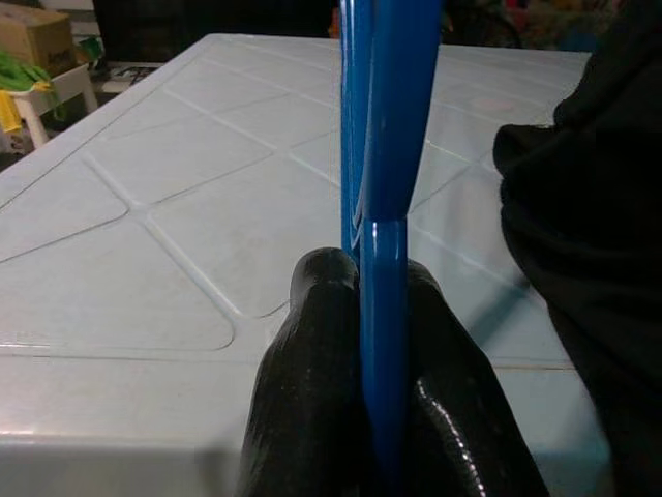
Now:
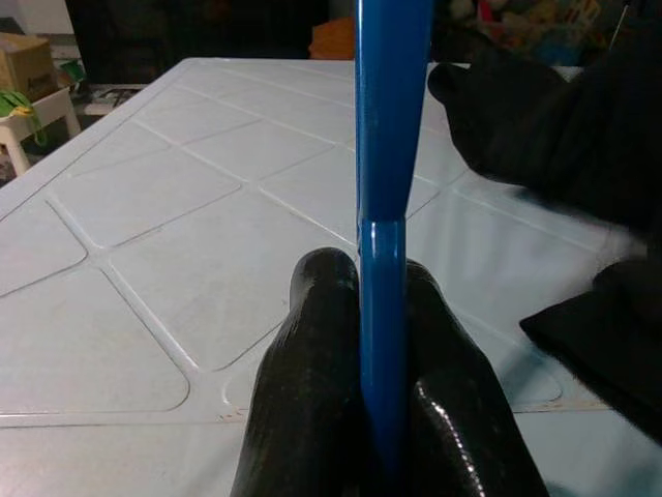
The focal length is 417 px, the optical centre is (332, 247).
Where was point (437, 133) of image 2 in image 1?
[464, 111]
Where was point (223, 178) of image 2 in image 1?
[255, 146]
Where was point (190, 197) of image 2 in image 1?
[224, 161]
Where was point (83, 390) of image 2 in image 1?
[134, 329]
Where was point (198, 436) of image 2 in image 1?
[246, 375]
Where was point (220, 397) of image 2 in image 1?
[266, 341]
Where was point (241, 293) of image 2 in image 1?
[279, 250]
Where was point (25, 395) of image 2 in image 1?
[80, 330]
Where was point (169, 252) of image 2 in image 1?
[206, 210]
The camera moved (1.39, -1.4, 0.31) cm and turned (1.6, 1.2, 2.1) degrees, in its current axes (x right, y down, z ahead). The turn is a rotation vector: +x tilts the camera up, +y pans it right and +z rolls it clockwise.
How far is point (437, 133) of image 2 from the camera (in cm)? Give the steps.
Same point in image 1: (464, 111)
Lens distortion: small
Without the rotation = (464, 111) rotated by (-1.6, -1.2, -2.1) degrees = (449, 120)
Shift in y = 120 − 133 = -13 px
Pixels from centre = 120 − 247 = -127 px
Depth = (focal length × move down − pixels from centre × move ahead) ÷ shift = (417 × (-1.4) − (-127) × 0.31) ÷ (-13) = (-583.8 − (-39.37)) ÷ (-13) = -544.43 ÷ (-13) = 41.9 cm
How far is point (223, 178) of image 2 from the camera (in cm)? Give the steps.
Same point in image 1: (255, 146)
Lens distortion: small
Without the rotation = (255, 146) rotated by (-1.6, -1.2, -2.1) degrees = (243, 161)
Shift in x = 243 − 223 = 20 px
Pixels from centre = 243 − 332 = -89 px
Depth = (focal length × move right − pixels from centre × move ahead) ÷ shift = (417 × 1.39 − (-89) × 0.31) ÷ 20 = (579.63 − (-27.59)) ÷ 20 = 607.22 ÷ 20 = 30.4 cm
